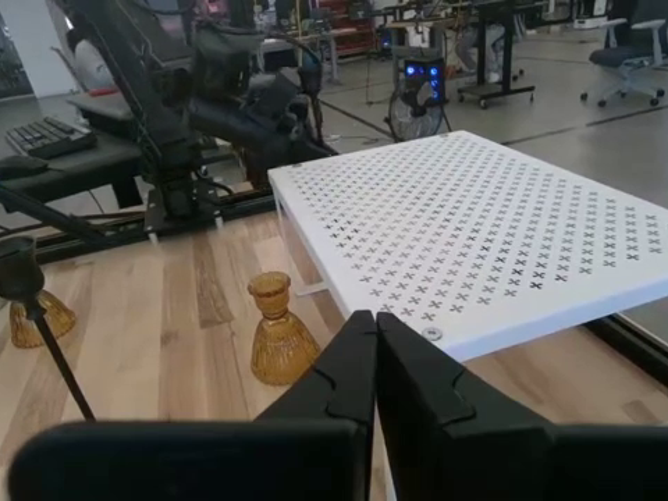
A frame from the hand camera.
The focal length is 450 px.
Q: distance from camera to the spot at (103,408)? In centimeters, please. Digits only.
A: 40.9
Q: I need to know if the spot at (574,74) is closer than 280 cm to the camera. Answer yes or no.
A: no
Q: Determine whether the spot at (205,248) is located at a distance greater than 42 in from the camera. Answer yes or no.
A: no
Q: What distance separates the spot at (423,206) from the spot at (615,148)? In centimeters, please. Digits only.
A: 337.6
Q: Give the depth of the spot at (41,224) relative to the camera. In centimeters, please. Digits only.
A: 78.5
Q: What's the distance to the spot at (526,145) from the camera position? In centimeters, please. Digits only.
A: 332.6
